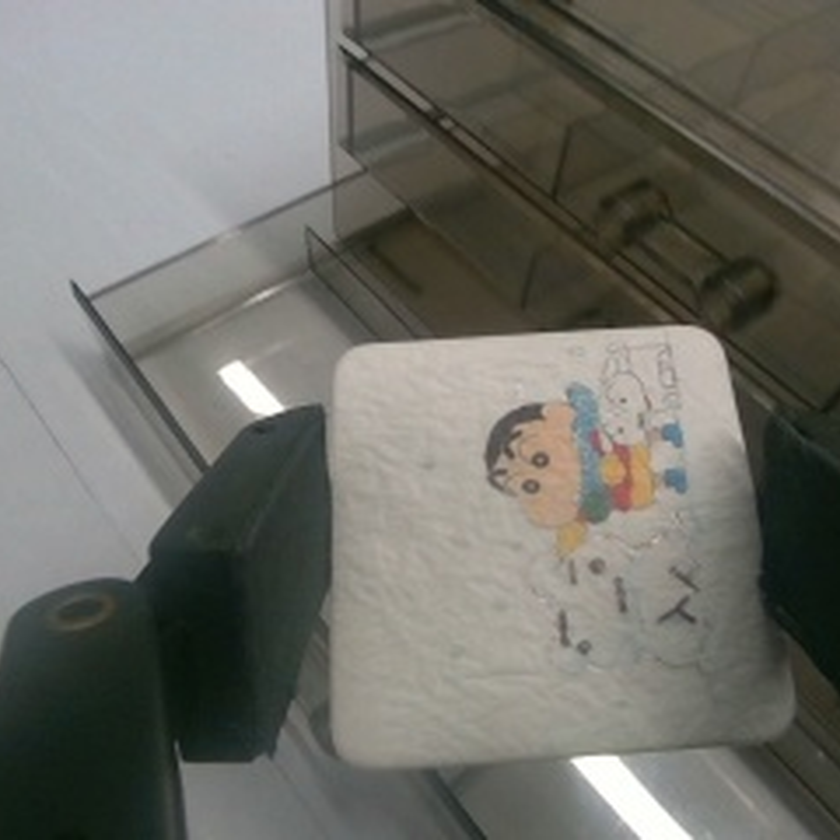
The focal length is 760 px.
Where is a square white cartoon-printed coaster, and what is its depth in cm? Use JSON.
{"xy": [554, 628], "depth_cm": 8.4}
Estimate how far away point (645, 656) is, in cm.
8.2
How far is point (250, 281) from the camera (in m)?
0.238
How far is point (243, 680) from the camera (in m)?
0.068
